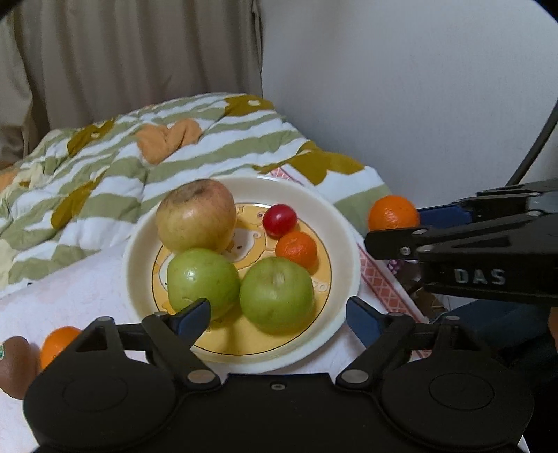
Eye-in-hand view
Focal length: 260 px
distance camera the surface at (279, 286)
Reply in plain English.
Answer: The surface at (279, 286) sits 16.5 centimeters from the camera.
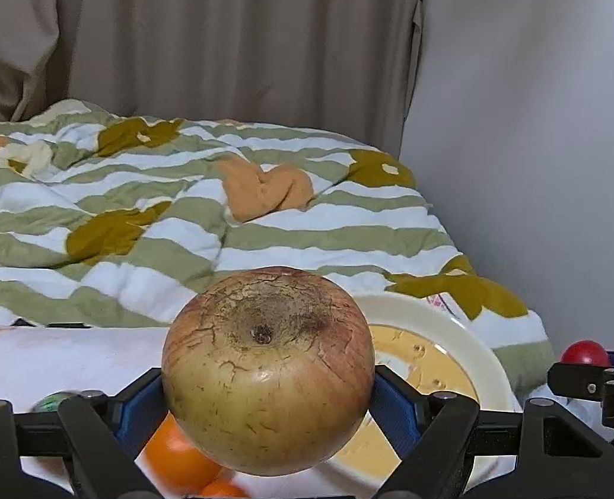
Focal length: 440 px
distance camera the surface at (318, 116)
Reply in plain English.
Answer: The surface at (318, 116) sits 150.9 centimeters from the camera.
